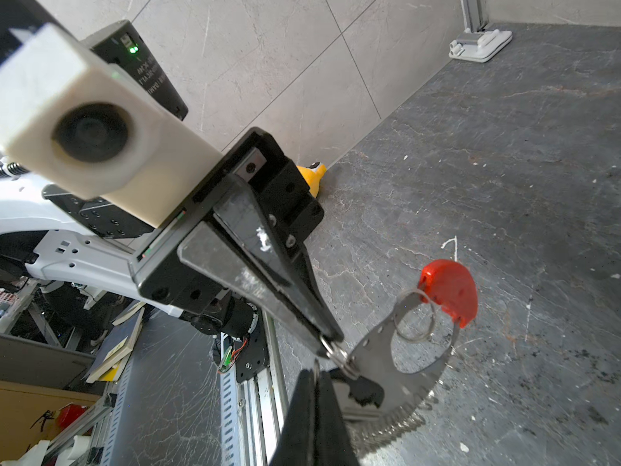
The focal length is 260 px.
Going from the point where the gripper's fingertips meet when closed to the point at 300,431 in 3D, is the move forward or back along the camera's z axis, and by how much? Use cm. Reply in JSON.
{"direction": "back", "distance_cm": 2.9}

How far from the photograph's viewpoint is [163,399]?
0.569m

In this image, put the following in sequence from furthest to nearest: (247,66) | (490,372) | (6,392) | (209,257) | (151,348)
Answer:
(6,392), (151,348), (247,66), (490,372), (209,257)

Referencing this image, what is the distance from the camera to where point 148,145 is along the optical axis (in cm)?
9.2

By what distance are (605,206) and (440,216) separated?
172 millimetres

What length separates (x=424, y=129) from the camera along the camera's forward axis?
51.9 centimetres

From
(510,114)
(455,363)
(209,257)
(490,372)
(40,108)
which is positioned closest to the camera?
(40,108)

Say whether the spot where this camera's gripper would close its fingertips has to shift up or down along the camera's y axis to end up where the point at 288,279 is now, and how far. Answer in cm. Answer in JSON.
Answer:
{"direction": "up", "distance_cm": 3.3}

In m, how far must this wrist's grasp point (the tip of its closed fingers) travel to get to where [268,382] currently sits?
0.390

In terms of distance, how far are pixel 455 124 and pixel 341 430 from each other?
1.777 feet

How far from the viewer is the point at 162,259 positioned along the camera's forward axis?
4.92 inches

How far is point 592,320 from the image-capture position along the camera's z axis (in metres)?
0.246

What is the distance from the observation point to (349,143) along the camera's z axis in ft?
2.344

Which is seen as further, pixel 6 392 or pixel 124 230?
pixel 6 392

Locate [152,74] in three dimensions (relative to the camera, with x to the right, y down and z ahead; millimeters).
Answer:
(-96, -91, 162)

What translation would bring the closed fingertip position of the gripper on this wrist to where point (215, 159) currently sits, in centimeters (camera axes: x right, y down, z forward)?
(-5.2, -8.8, 4.9)

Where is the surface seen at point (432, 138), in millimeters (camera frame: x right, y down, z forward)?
(233, -169, 493)

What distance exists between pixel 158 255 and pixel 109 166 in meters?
0.051

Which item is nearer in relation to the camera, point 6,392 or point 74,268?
point 74,268

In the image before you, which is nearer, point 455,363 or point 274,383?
point 455,363

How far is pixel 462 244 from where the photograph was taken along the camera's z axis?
1.172ft

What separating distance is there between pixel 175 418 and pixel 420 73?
91.6cm

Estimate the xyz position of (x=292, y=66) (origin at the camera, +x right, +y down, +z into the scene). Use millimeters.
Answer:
(-39, -345, 581)

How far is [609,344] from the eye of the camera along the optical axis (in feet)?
0.763

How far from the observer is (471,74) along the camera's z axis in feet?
1.703

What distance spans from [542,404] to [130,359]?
88.9cm

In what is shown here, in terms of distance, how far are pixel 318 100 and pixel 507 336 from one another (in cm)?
57.3
